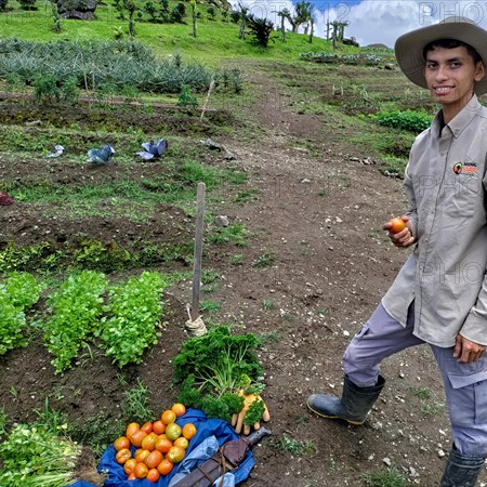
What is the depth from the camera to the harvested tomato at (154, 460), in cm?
244.3
